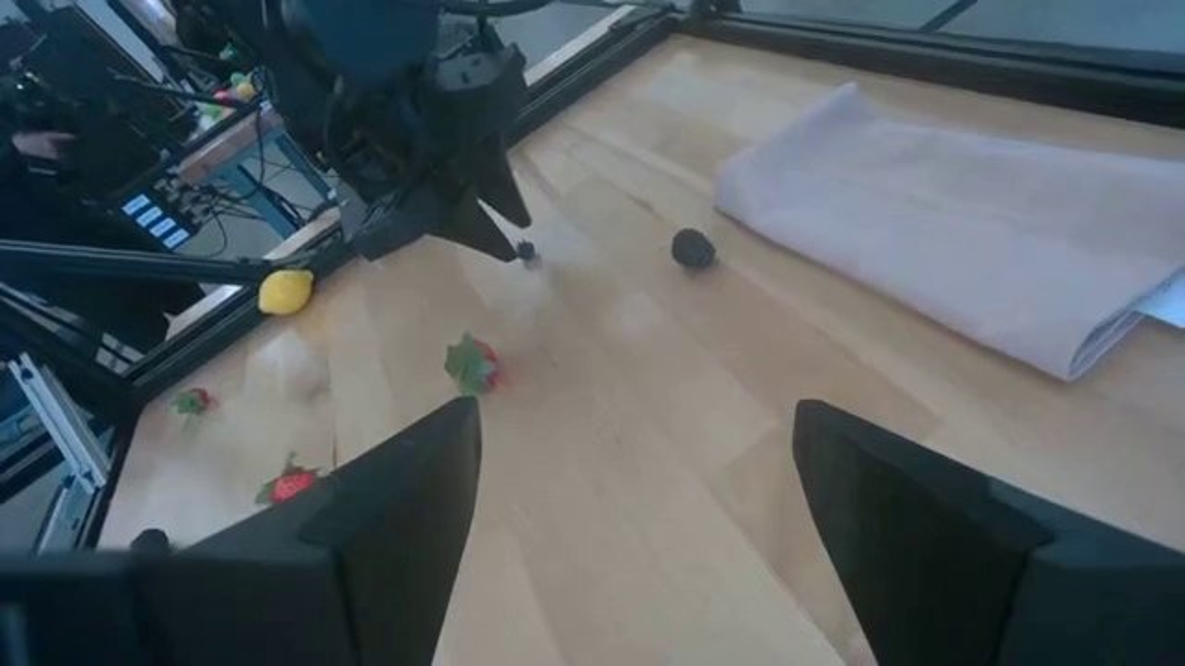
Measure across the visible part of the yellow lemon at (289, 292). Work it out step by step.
Real size ≈ 4.9 cm
Edge pixels: (260, 292), (311, 292)
Apparent size = 311 - 260 = 51 px
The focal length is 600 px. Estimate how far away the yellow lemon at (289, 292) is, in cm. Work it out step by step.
Depth = focal length × real size / apparent size = 600 × 4.9 / 51 = 57.6 cm
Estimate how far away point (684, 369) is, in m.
0.334
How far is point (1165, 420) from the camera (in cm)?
21.2
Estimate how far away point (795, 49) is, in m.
0.521
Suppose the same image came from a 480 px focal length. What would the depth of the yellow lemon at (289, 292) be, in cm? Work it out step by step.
Depth = focal length × real size / apparent size = 480 × 4.9 / 51 = 46.1 cm
